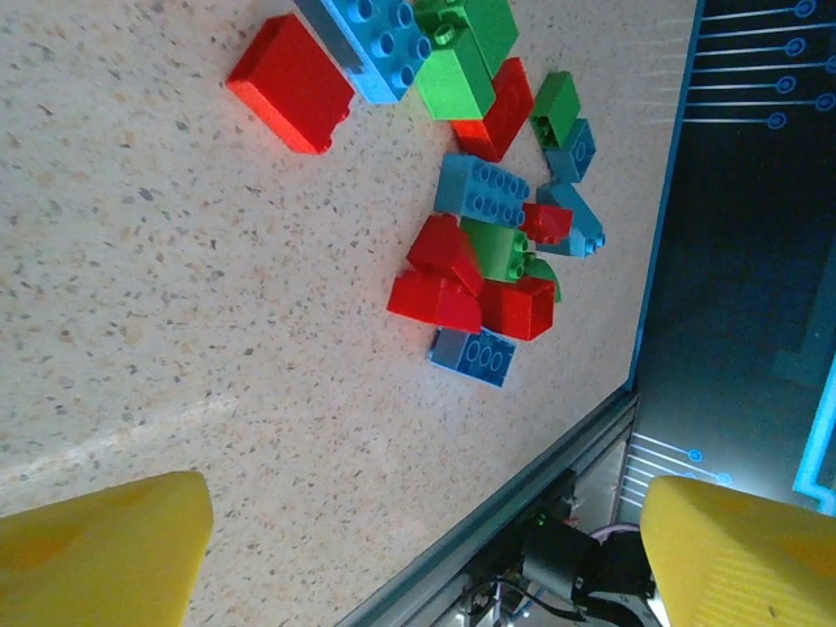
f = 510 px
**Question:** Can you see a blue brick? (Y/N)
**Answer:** Y

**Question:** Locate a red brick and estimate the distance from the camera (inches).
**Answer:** (293, 85), 7.2 inches

